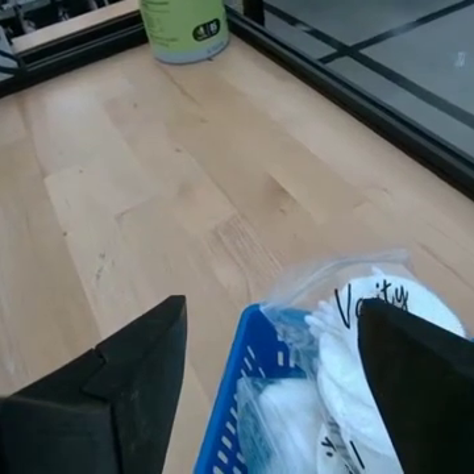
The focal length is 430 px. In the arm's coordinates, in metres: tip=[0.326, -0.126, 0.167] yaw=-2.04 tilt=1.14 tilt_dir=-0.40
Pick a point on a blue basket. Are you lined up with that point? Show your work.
Blue basket: at (260, 354)
Where the gripper would land if it went straight down: (290, 447)
Offset right in the image ≈ -0.012 m
Offset up in the image ≈ 0.053 m
Image right, in the arm's axes = (cos(yaw), sin(yaw)) = (cos(-2.04), sin(-2.04)) = (-0.452, -0.892)
Image up, in the arm's axes = (-sin(yaw), cos(yaw)) = (0.892, -0.452)
Move = offset right * image right + offset up * image up = -0.012 * (-0.452, -0.892) + 0.053 * (0.892, -0.452) = (0.053, -0.013) m
Goal = tip + move = (0.326, -0.126) + (0.053, -0.013) = (0.379, -0.139) m
Distance to move = sqrt(0.053^2 + (-0.013)^2) = 0.055 m
Lined up (within 0.02 m)? 0.055 >= 0.02, so no
